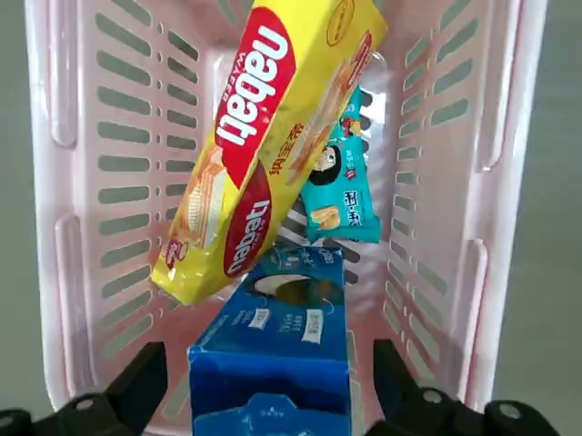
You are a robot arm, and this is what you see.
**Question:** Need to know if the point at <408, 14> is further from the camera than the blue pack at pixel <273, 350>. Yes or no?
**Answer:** yes

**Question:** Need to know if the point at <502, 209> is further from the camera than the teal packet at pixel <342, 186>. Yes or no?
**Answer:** no

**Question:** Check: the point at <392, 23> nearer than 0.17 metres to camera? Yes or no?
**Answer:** no

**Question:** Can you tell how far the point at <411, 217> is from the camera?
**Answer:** 22 centimetres

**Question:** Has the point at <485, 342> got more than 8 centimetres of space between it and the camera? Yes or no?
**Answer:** yes

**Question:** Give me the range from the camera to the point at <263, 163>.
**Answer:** 20 centimetres

